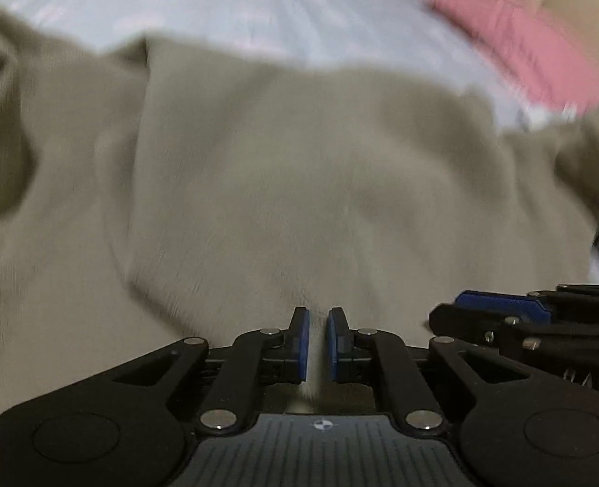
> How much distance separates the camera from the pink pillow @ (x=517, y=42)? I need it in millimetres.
660
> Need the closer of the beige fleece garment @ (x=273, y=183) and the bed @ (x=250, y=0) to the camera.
beige fleece garment
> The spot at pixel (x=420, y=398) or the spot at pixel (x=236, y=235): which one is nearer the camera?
spot at pixel (x=420, y=398)
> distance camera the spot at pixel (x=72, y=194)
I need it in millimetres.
175
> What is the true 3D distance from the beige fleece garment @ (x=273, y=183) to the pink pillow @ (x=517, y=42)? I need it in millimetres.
894
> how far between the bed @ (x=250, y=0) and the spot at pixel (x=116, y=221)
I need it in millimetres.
541
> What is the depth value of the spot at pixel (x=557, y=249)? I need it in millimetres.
271
